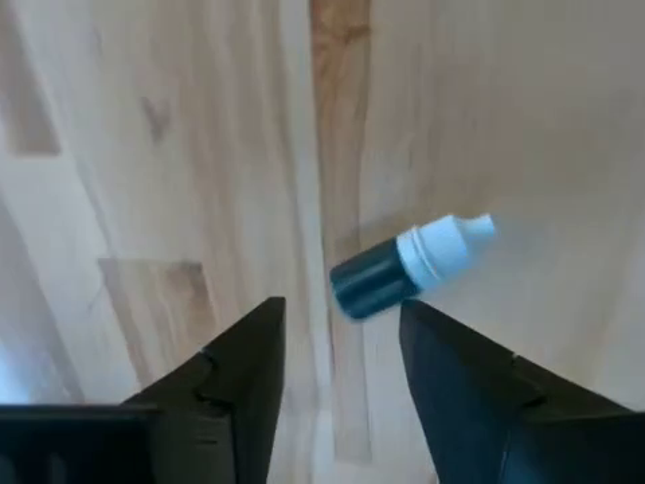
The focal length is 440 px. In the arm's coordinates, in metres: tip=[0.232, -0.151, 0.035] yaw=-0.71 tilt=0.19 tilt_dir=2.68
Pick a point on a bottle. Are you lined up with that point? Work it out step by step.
Bottle: at (419, 260)
Where the gripper would land: (359, 277)
Gap right in the picture ≈ 0.018 m
Gap up in the picture ≈ 0.007 m
Picture right, in the arm's axes = (cos(yaw), sin(yaw)) = (cos(-0.71), sin(-0.71)) = (0.758, -0.652)
Picture up, in the arm's axes = (-sin(yaw), cos(yaw)) = (0.652, 0.758)
Move = gap right * picture right + gap up * picture up = 0.018 * (0.758, -0.652) + 0.007 * (0.652, 0.758) = (0.018, -0.006) m
Target = tip + move = (0.232, -0.151) + (0.018, -0.006) = (0.250, -0.157) m
Distance to move = sqrt(0.018^2 + (-0.006)^2) = 0.019 m
Lined up (within 0.02 m)? 0.019 < 0.02, so yes
